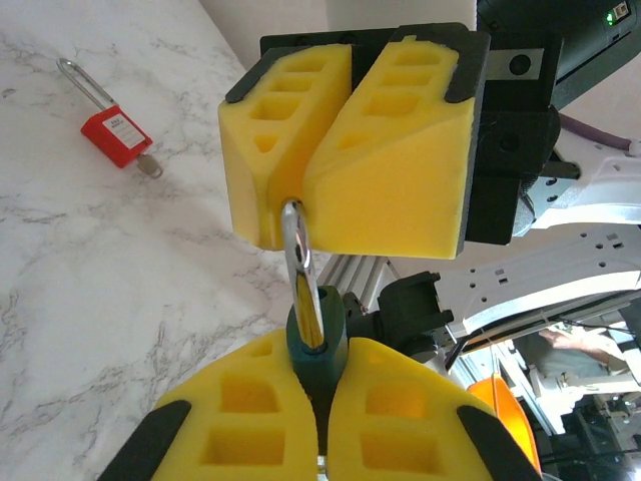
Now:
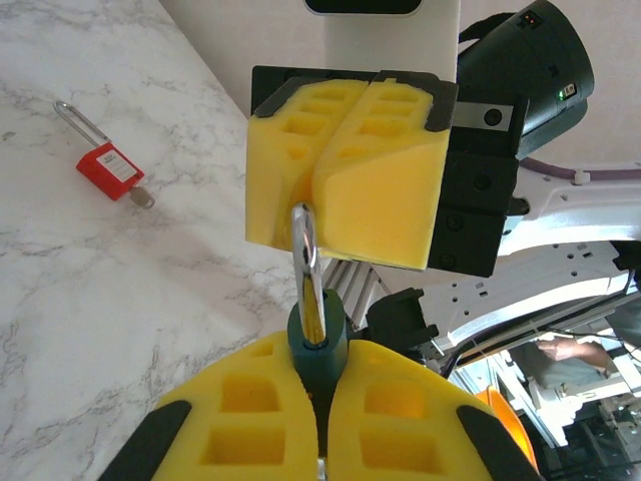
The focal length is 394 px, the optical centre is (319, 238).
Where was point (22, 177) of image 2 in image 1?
[23, 138]
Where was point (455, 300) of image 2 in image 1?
[472, 285]
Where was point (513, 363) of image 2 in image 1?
[515, 350]
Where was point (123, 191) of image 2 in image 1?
[130, 159]
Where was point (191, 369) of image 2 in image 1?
[198, 347]
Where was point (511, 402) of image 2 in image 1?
[512, 389]
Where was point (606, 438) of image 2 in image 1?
[598, 426]
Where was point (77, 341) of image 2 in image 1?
[80, 314]
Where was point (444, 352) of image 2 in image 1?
[457, 339]
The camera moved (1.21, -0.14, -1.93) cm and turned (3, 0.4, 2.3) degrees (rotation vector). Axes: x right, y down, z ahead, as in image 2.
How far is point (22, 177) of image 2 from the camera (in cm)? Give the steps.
Same point in image 1: (23, 138)
Lens distortion: small
Without the rotation = (23, 138) rotated by (-3, -0.4, -2.3) degrees = (19, 171)
Parallax in y = 171 - 177 = -6 px, too small to triangulate
Estimated depth ~ 31.3 cm
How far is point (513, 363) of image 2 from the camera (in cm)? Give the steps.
Same point in image 1: (515, 350)
Lens distortion: small
Without the rotation = (515, 350) rotated by (-3, -0.4, -2.3) degrees = (519, 364)
Parallax in x = 519 - 513 = 6 px, too small to triangulate
Estimated depth ~ 120.6 cm
